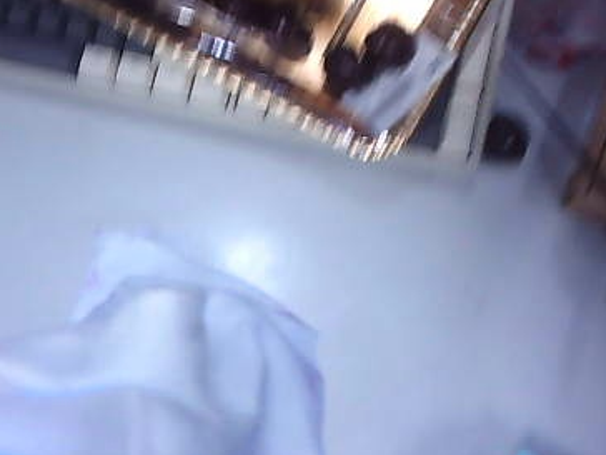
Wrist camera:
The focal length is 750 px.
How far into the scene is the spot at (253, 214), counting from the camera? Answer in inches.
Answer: Approximately 18.0 inches.
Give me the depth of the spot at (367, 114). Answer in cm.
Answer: Somewhere near 41.2 centimetres.
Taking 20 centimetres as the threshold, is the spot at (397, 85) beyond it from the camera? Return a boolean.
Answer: true
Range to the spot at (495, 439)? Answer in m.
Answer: 0.433 metres from the camera.
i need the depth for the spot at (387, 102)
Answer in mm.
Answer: The camera is 414 millimetres from the spot at (387, 102).
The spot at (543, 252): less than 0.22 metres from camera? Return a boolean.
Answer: false
